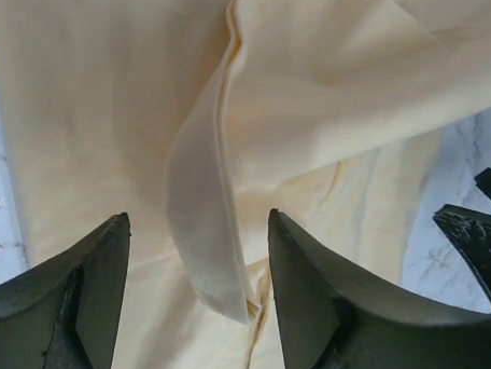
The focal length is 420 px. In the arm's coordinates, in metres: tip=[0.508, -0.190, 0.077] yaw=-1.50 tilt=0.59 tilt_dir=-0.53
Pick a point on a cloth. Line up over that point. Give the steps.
Cloth: pixel (258, 58)
Going straight down, the gripper lands at: (193, 216)
Error right in the picture ~ 0.049 m
Error up in the picture ~ 0.046 m
Picture right, in the arm's axes = (cos(yaw), sin(yaw)) = (cos(-1.50), sin(-1.50)) = (0.071, -0.997)
Picture up, in the arm's axes = (-sin(yaw), cos(yaw)) = (0.997, 0.071)
Move = error right * picture right + error up * picture up = 0.049 * (0.071, -0.997) + 0.046 * (0.997, 0.071) = (0.049, -0.046) m
Target = tip + move = (0.508, -0.190) + (0.049, -0.046) = (0.557, -0.236) m
Distance to move = sqrt(0.049**2 + (-0.046)**2) = 0.067 m
Lined up to begin with (within 0.02 m)? 0.067 >= 0.02, so no
